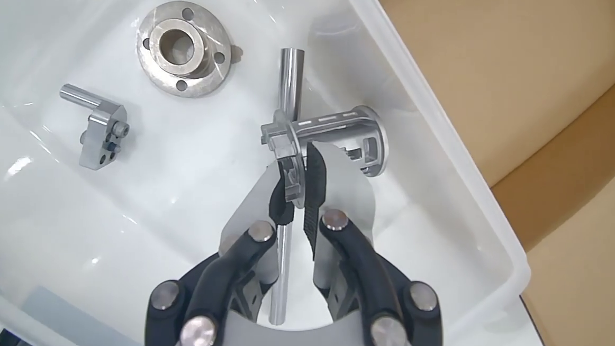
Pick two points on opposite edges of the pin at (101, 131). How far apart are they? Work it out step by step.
Physical size ≈ 4.9 cm
Endpoints: (90, 92), (110, 163)
Size in pixels = √((110 − 90)² + (163 − 92)²) = 74 px
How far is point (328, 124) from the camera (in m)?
0.139
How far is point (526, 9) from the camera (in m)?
0.207
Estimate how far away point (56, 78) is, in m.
0.155
